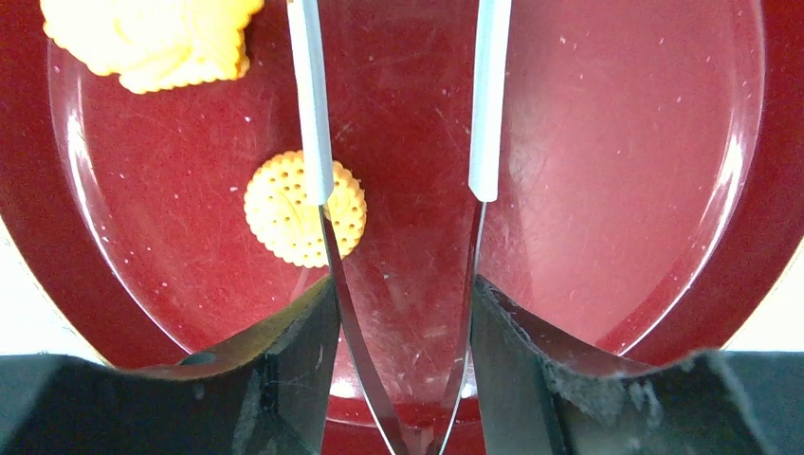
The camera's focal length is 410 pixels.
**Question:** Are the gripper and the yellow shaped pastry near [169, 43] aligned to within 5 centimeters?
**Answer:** Nope.

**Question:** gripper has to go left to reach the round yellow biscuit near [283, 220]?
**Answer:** Yep.

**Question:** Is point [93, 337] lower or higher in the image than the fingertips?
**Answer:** In the image, point [93, 337] appears lower than the fingertips.

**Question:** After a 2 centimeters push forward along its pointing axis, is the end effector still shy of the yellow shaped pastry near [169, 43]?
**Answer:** Yep.

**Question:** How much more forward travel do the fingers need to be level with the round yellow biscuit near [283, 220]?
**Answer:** 26 millimeters or so.

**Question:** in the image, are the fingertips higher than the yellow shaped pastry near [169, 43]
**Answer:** Nope.

